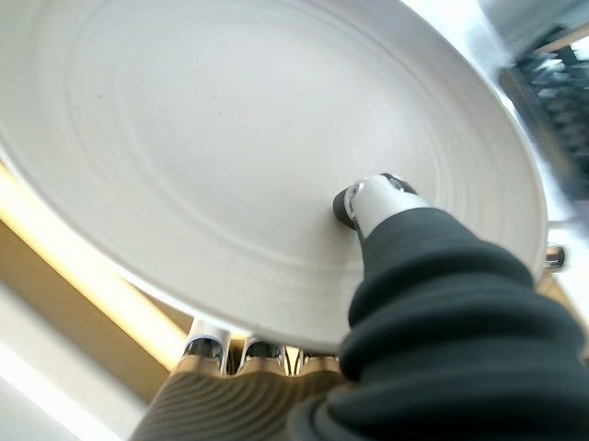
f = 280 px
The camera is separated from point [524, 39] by 34 cm.
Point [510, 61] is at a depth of 35 cm.
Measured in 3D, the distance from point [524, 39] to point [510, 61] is 3 cm.
